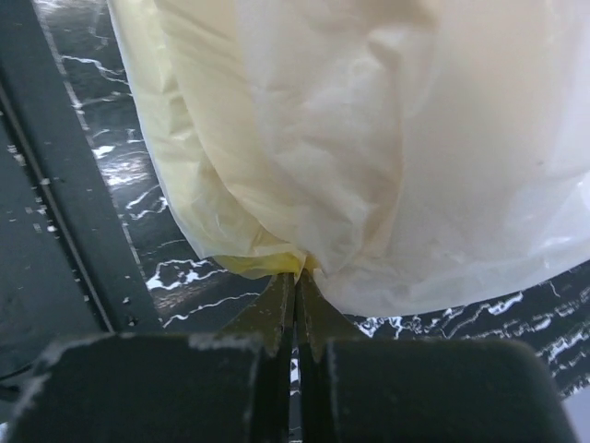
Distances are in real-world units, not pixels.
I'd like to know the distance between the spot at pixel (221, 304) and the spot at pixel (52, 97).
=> About 19.4 cm.
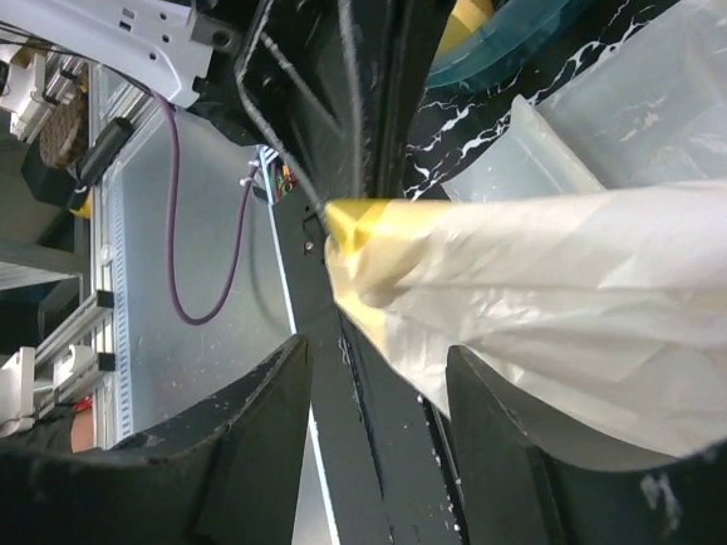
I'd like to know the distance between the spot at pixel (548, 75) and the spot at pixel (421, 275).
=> About 32.6 cm.
